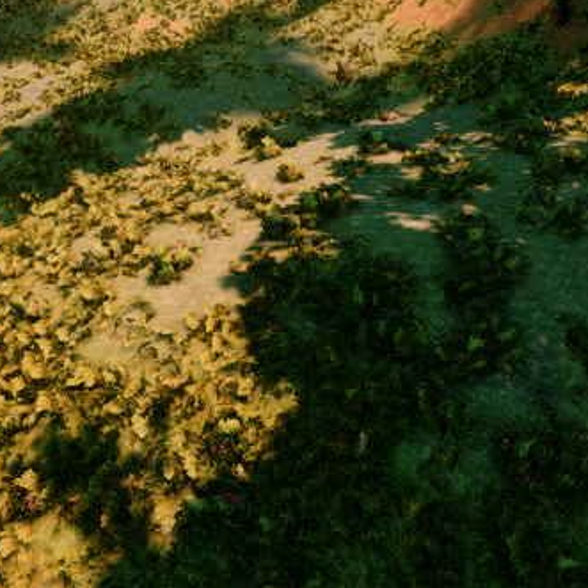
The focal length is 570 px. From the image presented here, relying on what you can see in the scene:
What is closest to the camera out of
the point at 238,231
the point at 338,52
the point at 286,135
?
the point at 238,231

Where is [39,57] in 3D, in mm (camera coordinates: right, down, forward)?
(-11054, -10344, 23712)

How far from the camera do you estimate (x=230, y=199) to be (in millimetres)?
10969

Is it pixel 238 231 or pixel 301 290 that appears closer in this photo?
pixel 301 290

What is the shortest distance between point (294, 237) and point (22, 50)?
2239 centimetres

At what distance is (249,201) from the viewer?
33.7 ft

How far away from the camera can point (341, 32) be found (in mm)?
20603

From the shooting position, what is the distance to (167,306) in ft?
26.5

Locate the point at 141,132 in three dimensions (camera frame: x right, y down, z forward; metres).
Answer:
(-4.28, -4.60, 15.58)

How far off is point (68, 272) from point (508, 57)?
13.6m

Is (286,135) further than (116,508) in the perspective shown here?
Yes

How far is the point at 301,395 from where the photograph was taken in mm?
6986

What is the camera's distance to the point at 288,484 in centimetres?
665

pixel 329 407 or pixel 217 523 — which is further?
pixel 329 407

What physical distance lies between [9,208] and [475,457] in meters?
12.1

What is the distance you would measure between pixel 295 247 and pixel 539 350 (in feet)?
12.3

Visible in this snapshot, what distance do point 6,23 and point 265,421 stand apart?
2961cm

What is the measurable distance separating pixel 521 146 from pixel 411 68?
7.26m

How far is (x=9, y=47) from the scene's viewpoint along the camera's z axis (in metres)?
25.1

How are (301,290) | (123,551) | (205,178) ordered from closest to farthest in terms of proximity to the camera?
(123,551) < (301,290) < (205,178)

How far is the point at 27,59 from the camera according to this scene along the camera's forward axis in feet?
78.7

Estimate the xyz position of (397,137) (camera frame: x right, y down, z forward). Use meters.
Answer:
(2.52, -3.84, 13.29)

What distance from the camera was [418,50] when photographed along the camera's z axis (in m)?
18.3
